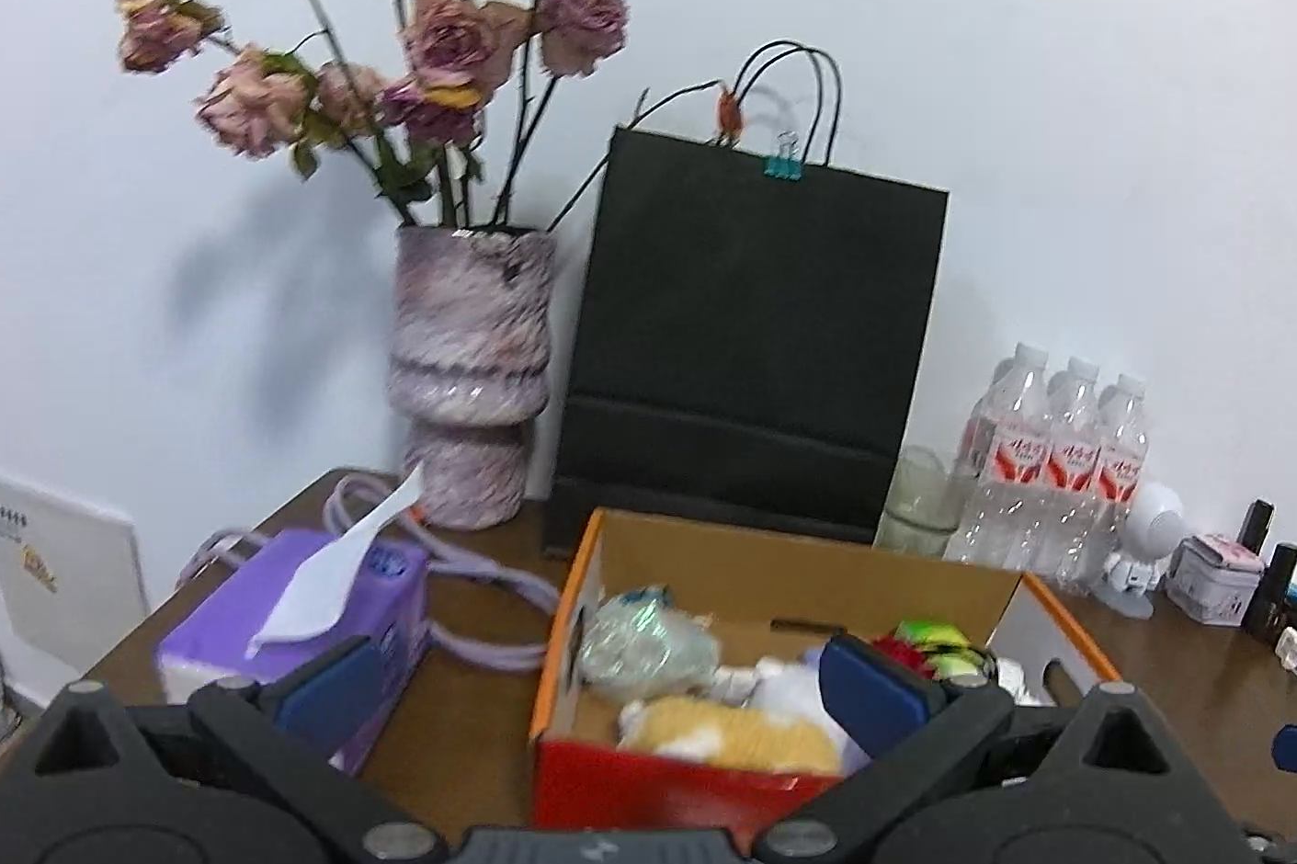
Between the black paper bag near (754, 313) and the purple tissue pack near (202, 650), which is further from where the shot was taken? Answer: the black paper bag
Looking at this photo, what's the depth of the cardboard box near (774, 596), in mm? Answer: 478 mm
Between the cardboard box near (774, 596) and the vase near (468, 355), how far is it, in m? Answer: 0.284 m
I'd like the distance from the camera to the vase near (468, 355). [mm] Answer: 498 mm
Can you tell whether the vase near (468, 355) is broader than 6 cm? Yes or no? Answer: yes
